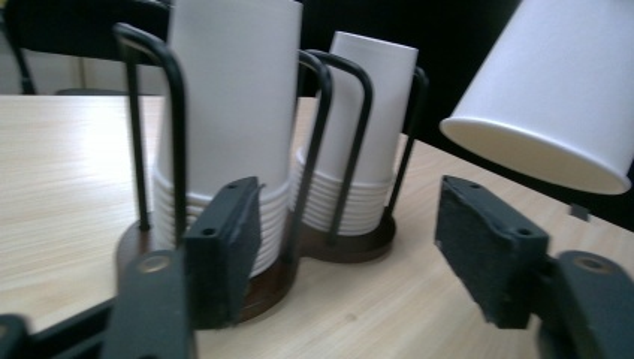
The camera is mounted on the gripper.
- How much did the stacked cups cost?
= The photo can't show what the cups cost.
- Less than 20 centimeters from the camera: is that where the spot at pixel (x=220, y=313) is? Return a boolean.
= true
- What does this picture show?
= Two stacks of white cups stand in dark wire holders on a pale table, with another white cup tilted in the air at the upper right and dark gripper fingers in the foreground.
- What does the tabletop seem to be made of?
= It seems to be made of light-coloured wood or a wood-look laminate.
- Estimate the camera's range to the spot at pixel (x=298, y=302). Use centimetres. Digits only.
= 19
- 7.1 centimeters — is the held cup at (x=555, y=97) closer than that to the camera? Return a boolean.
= false
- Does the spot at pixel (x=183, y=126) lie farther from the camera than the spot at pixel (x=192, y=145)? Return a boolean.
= false
